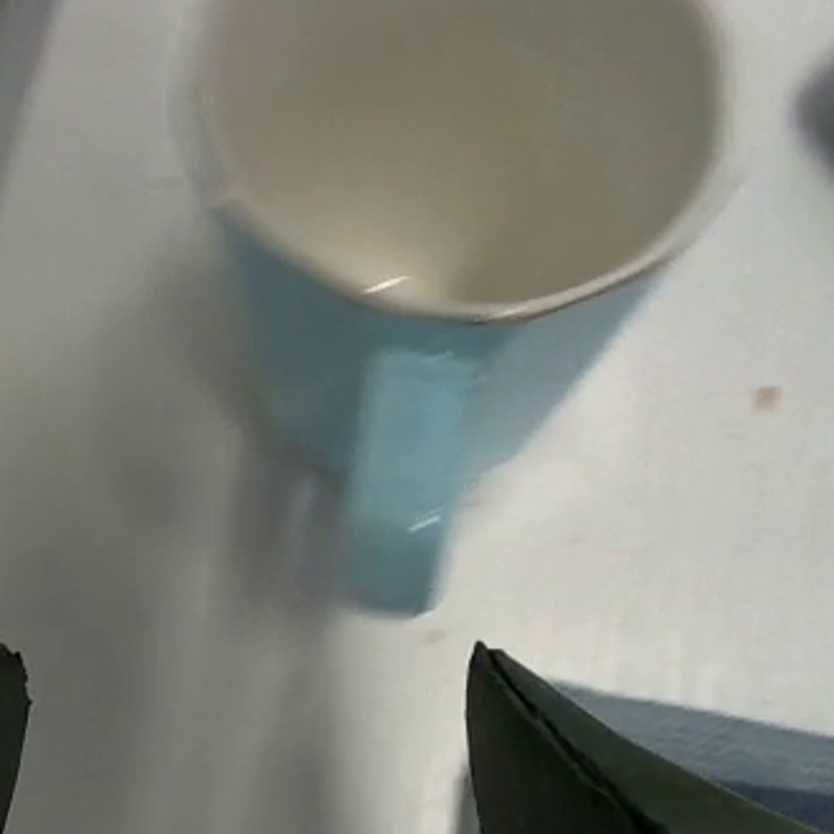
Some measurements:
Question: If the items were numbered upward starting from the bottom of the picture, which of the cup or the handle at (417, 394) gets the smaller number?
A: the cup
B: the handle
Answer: B

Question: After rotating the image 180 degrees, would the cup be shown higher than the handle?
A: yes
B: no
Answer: B

